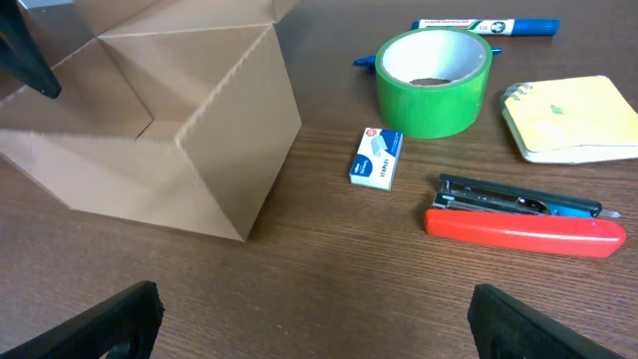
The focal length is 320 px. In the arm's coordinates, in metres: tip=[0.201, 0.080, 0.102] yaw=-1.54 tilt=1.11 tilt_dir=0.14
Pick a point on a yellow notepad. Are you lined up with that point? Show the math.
Yellow notepad: at (570, 116)
Going straight down, the gripper lands: below the image
Gap right in the image ≈ 0.170 m
Gap up in the image ≈ 0.153 m
Image right, in the arm's axes = (cos(yaw), sin(yaw)) = (cos(-1.54), sin(-1.54)) = (0.031, -1.000)
Image up, in the arm's axes = (-sin(yaw), cos(yaw)) = (1.000, 0.031)
Move = gap right · image right + gap up · image up = 0.170 · (0.031, -1.000) + 0.153 · (1.000, 0.031) = (0.158, -0.165) m
New position = tip + move = (0.201, 0.080) + (0.158, -0.165) = (0.359, -0.085) m
Distance to move = √(0.158² + (-0.165)²) = 0.228 m
Lined up (within 0.02 m)? 0.228 ≥ 0.02, so no
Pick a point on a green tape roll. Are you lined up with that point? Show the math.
Green tape roll: at (431, 111)
Going straight down, the gripper lands: below the image
Gap right in the image ≈ 0.072 m
Gap up in the image ≈ 0.167 m
Image right, in the arm's axes = (cos(yaw), sin(yaw)) = (cos(-1.54), sin(-1.54)) = (0.031, -1.000)
Image up, in the arm's axes = (-sin(yaw), cos(yaw)) = (1.000, 0.031)
Move = gap right · image right + gap up · image up = 0.072 · (0.031, -1.000) + 0.167 · (1.000, 0.031) = (0.169, -0.067) m
New position = tip + move = (0.201, 0.080) + (0.169, -0.067) = (0.370, 0.013) m
Distance to move = √(0.169² + (-0.067)²) = 0.182 m
Lined up (within 0.02 m)? 0.182 ≥ 0.02, so no
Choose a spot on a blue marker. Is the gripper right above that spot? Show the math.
Blue marker: at (512, 26)
Going straight down, the gripper lands: below the image
Gap right in the image ≈ 0.180 m
Gap up in the image ≈ 0.292 m
Image right, in the arm's axes = (cos(yaw), sin(yaw)) = (cos(-1.54), sin(-1.54)) = (0.031, -1.000)
Image up, in the arm's axes = (-sin(yaw), cos(yaw)) = (1.000, 0.031)
Move = gap right · image right + gap up · image up = 0.180 · (0.031, -1.000) + 0.292 · (1.000, 0.031) = (0.298, -0.171) m
New position = tip + move = (0.201, 0.080) + (0.298, -0.171) = (0.499, -0.091) m
Distance to move = √(0.298² + (-0.171)²) = 0.344 m
Lined up (within 0.02 m)? 0.344 ≥ 0.02, so no
